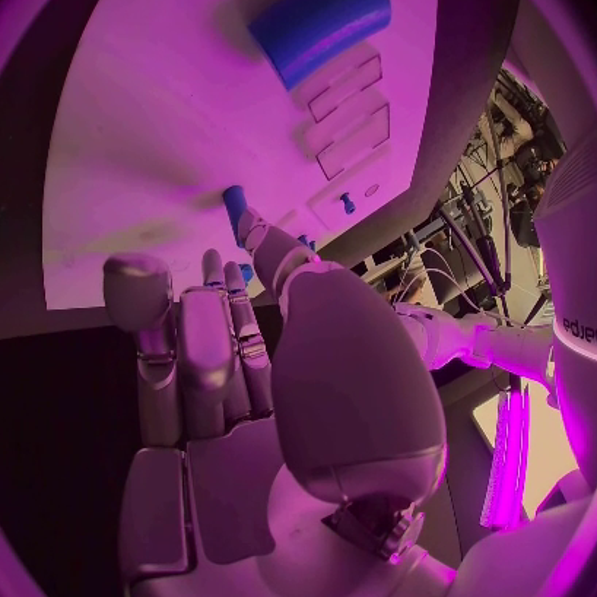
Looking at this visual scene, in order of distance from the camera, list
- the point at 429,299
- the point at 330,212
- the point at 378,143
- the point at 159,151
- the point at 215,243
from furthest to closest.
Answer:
the point at 429,299, the point at 330,212, the point at 215,243, the point at 378,143, the point at 159,151

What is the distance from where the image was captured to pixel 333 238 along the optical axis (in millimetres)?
371

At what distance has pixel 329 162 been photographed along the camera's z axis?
0.15 m

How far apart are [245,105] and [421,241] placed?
4.831 feet

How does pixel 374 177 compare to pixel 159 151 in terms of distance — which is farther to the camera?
pixel 374 177

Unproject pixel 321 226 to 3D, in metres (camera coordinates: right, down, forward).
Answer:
(0.036, -0.087, 0.292)

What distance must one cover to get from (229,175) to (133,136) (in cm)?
7.5

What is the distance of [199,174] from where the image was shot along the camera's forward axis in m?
0.12

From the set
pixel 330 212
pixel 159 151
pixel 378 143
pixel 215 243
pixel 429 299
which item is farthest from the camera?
pixel 429 299

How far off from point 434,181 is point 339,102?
1.221ft

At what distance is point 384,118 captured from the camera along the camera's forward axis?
12.3 centimetres

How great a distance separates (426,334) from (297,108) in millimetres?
388

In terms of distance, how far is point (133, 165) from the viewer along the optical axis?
8.1 centimetres

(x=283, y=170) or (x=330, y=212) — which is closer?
(x=283, y=170)

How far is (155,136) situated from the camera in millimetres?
78

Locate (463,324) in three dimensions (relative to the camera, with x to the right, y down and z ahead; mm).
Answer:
(422, 52, 400)

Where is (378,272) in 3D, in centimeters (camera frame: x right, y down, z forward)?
(67.3, -17.6, 156.8)

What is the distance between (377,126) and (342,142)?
1.26 inches

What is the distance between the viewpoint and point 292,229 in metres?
0.26

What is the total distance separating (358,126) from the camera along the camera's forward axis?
126mm

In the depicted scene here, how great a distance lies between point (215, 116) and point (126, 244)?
114 mm

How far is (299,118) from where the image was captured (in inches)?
4.75

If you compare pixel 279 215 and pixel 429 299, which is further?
pixel 429 299
